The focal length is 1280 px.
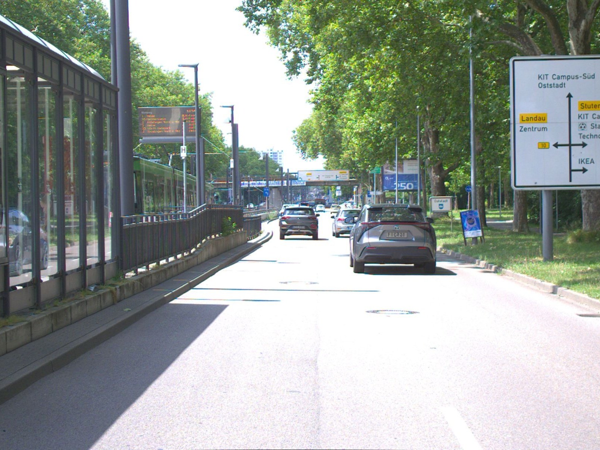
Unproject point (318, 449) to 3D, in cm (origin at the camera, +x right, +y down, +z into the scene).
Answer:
(12, 138, 795)

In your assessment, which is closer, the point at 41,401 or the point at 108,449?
the point at 108,449

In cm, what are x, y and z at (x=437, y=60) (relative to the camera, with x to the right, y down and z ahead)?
(503, -599, 4717)

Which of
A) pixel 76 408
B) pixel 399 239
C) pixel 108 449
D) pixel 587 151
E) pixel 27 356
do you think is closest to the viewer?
pixel 108 449

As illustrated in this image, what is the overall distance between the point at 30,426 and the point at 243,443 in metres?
1.51

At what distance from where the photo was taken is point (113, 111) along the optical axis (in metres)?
18.0

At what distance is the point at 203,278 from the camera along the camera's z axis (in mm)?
24171

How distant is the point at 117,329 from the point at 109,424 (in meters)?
5.46

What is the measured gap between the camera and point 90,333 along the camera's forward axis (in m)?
13.7

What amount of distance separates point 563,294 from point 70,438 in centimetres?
1536

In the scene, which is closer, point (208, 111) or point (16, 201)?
point (16, 201)

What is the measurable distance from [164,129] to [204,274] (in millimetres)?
9972

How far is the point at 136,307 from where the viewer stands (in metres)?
17.2

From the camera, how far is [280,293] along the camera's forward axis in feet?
72.2

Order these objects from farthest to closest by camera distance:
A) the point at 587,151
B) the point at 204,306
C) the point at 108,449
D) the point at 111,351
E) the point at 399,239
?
the point at 587,151
the point at 399,239
the point at 204,306
the point at 111,351
the point at 108,449

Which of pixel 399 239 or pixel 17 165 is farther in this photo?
pixel 399 239

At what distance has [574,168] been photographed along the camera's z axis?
31100 millimetres

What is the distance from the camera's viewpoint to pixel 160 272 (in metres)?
21.4

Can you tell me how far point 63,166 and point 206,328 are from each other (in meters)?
2.94

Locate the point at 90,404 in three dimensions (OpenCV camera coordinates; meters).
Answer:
(-1.57, 1.33, 9.61)

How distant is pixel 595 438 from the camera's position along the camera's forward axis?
8.60 metres

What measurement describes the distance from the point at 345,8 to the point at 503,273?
2436 centimetres

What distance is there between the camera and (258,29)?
40.0 metres
